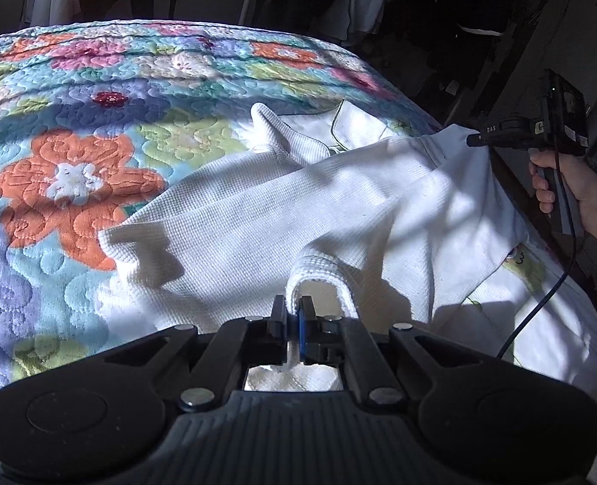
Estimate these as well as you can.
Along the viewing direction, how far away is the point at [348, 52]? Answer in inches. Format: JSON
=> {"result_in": 31.9}
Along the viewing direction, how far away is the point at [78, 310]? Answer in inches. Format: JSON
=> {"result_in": 7.0}
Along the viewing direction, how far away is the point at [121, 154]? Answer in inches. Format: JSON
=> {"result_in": 10.9}
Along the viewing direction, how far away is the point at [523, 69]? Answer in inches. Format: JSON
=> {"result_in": 84.6}
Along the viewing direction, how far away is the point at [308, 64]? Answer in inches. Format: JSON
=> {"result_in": 24.1}
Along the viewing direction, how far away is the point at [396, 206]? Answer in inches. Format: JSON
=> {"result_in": 12.4}
